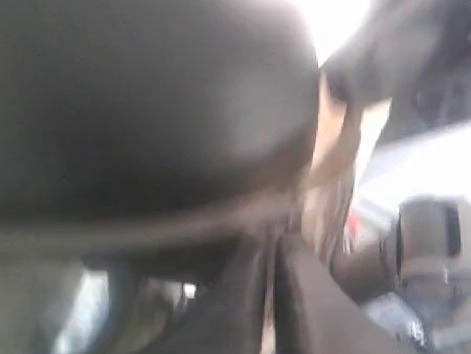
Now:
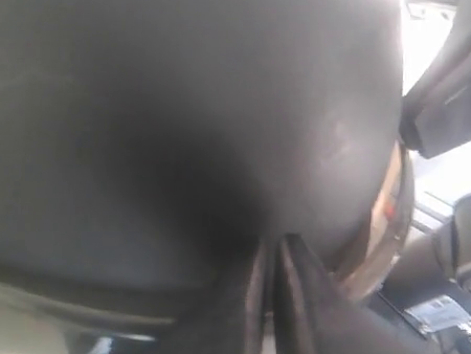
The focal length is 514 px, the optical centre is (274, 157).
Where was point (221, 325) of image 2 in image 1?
on the gripper
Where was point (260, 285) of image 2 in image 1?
on the gripper
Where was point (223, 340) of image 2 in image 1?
on the gripper
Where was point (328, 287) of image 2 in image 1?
on the gripper
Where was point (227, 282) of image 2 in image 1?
on the gripper
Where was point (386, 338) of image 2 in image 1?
on the gripper
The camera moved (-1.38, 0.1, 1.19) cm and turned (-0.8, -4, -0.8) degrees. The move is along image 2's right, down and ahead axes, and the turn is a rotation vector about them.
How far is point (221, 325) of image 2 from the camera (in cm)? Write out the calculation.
Match in image 1: it moves with the camera, so can't triangulate
Estimated depth ≈ 7.6 cm
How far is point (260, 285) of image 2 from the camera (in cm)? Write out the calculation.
Match in image 1: it moves with the camera, so can't triangulate
Estimated depth ≈ 9.5 cm
